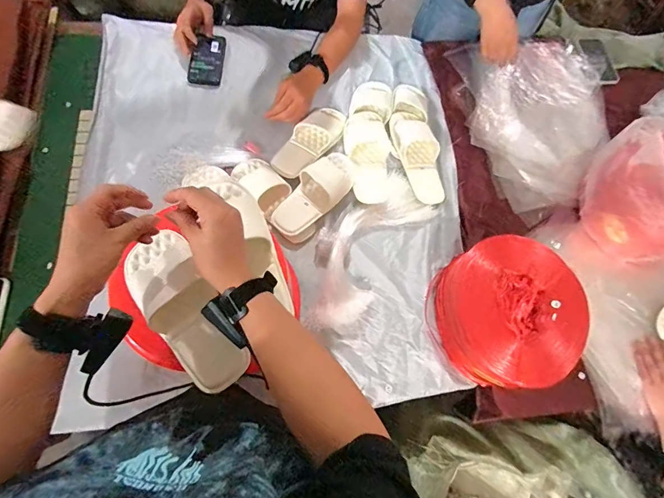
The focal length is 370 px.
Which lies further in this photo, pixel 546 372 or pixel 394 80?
pixel 394 80

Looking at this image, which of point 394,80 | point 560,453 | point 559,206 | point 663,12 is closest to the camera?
point 560,453

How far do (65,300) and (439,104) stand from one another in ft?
2.939

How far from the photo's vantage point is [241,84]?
0.922m

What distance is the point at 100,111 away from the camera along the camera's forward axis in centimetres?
83.5

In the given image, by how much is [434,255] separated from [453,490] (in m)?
0.534

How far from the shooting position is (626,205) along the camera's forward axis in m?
0.796

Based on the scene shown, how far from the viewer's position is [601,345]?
0.812 meters

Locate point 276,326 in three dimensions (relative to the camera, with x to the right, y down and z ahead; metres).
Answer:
(-0.059, 0.082, 0.395)

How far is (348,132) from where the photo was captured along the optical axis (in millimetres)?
908

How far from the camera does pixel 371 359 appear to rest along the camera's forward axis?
2.479ft

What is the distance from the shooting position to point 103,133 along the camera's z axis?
83.3cm

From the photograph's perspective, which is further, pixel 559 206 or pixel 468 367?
pixel 559 206

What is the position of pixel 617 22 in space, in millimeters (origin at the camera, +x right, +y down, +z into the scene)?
(1507, -1196, 1984)

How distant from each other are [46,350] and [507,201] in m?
0.899

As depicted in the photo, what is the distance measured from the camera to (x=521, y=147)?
0.921 meters

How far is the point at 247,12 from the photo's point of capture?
1119 millimetres

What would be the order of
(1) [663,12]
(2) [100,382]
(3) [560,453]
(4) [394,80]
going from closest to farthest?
(2) [100,382], (3) [560,453], (4) [394,80], (1) [663,12]

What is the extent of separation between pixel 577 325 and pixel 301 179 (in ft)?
2.036

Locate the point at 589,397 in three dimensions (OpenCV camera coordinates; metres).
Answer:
(0.542, 0.312, 0.791)

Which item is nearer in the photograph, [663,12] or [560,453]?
[560,453]

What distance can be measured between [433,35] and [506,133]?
37.9 cm

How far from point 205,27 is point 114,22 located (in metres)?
0.225
